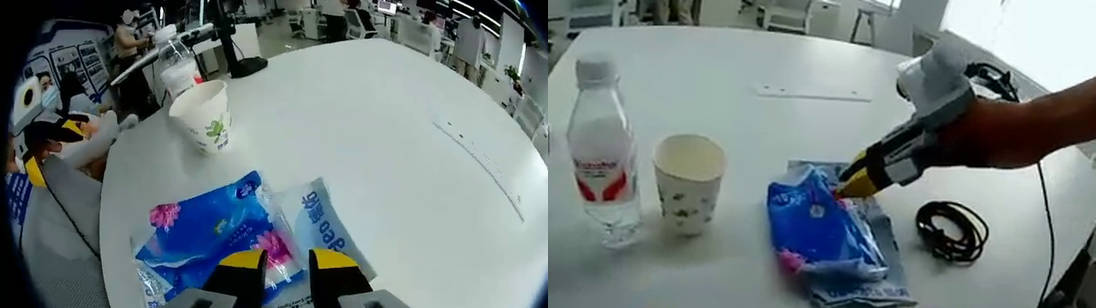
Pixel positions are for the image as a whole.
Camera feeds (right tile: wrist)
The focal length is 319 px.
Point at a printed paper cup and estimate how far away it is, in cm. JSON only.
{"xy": [690, 183], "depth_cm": 25.4}
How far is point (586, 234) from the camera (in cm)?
27.5
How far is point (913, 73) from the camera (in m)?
0.270
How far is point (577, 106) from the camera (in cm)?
18.7
